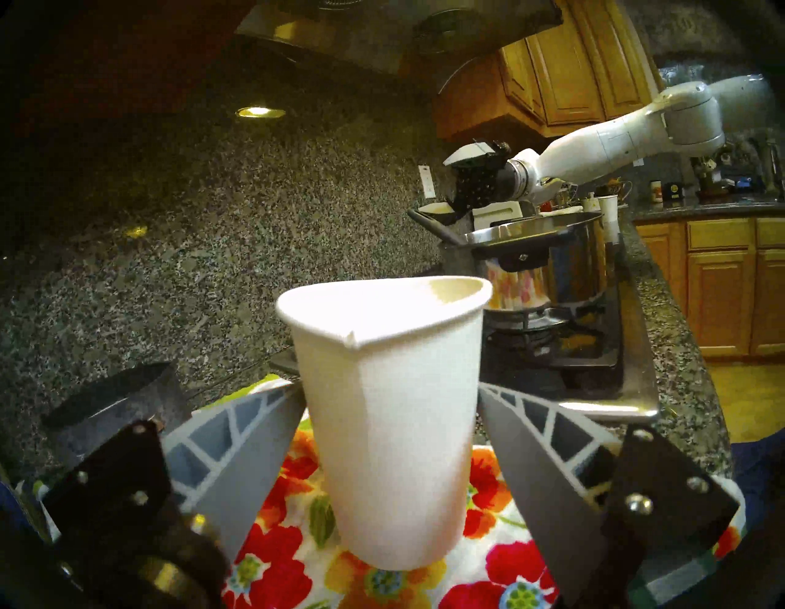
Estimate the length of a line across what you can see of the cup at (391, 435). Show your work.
True size ≈ 13.1 cm
Opposite edges: (383, 279), (398, 570)
Size in pixels = √((398 - 383)² + (570 - 279)²) = 291 px
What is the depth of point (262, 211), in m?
0.549
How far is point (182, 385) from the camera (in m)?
0.434
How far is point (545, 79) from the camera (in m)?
1.387
